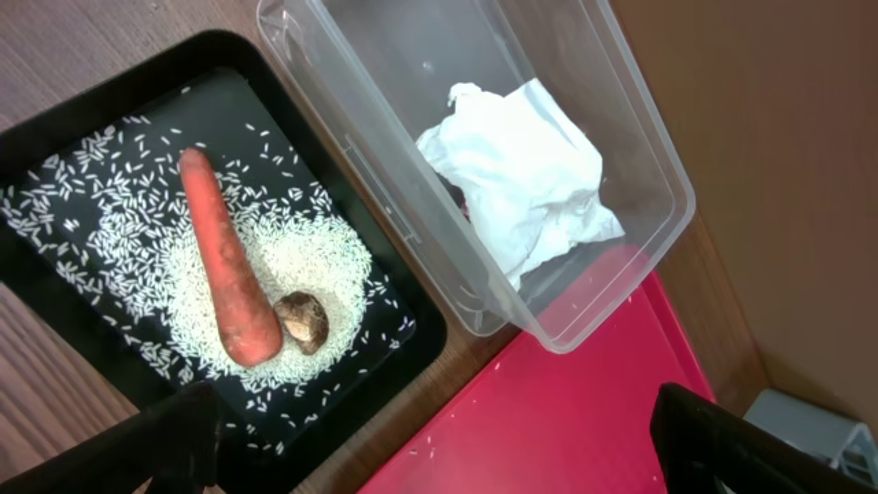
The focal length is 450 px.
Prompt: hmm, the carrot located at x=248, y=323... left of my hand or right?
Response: left

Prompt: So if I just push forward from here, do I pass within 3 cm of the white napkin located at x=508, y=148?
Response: no

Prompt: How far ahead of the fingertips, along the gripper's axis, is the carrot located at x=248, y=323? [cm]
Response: 16.2 cm

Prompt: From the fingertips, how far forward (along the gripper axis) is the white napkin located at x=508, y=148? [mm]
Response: 277 mm

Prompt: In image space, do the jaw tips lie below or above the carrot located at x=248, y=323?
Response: below

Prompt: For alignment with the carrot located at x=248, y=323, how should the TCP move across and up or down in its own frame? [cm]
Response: 12.1 cm left, 9.5 cm down

